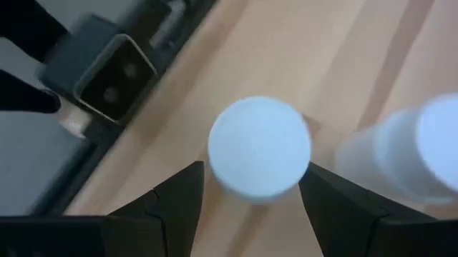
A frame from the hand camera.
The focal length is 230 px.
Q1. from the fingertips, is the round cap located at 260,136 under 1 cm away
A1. no

